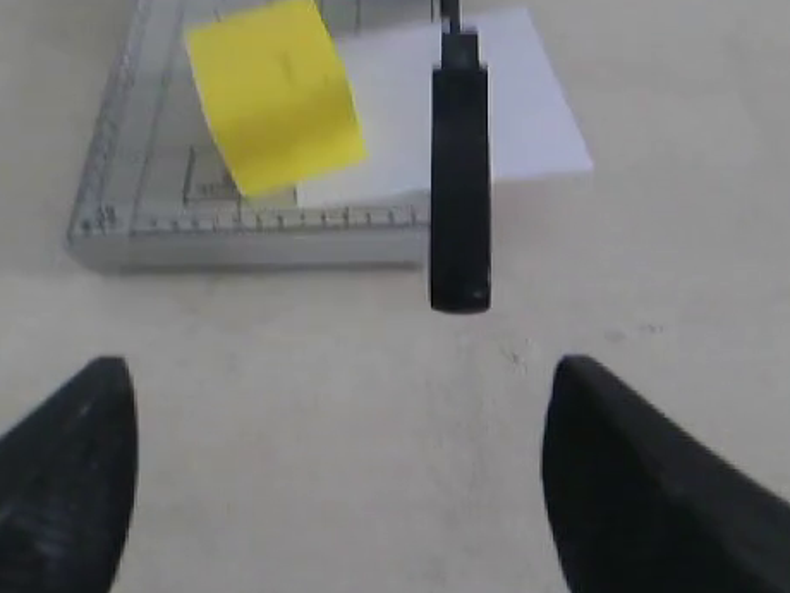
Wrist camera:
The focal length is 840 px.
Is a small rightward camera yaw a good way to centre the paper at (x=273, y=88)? no
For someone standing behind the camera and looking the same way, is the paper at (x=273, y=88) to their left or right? left
